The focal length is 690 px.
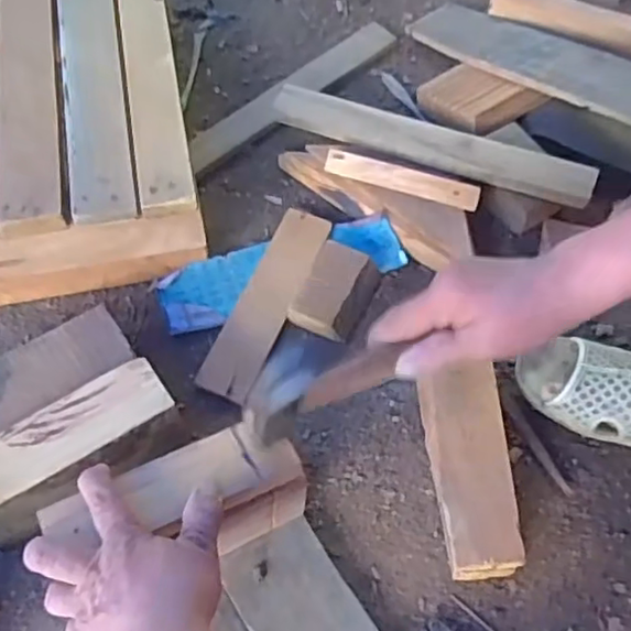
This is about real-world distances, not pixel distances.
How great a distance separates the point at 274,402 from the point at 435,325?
113 millimetres

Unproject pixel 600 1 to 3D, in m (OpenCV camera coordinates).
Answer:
(0.321, -0.350, 0.829)

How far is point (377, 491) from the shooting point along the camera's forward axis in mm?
553

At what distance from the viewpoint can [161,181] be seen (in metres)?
0.609

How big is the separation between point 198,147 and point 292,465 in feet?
1.371

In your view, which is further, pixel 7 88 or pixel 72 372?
pixel 7 88

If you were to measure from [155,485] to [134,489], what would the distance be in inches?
0.56

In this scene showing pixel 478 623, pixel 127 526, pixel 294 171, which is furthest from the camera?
pixel 294 171

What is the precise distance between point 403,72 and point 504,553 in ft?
1.866

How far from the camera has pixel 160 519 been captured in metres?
0.426

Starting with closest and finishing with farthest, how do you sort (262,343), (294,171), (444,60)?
(262,343) < (294,171) < (444,60)

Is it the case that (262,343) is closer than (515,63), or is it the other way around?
(262,343)

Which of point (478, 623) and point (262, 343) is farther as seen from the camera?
point (262, 343)

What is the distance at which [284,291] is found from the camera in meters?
0.636

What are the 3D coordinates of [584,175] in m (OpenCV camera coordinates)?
(0.248, -0.127, 0.662)

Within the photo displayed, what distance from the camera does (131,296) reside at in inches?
25.69

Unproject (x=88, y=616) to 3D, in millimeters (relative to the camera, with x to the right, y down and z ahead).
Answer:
(-127, 168, 372)

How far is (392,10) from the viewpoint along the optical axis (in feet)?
2.936

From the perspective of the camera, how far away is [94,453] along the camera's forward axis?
49.1cm

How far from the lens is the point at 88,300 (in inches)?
25.67

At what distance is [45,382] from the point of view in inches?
21.41

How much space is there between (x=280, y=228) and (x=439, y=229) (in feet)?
0.493

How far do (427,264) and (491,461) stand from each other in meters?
0.217
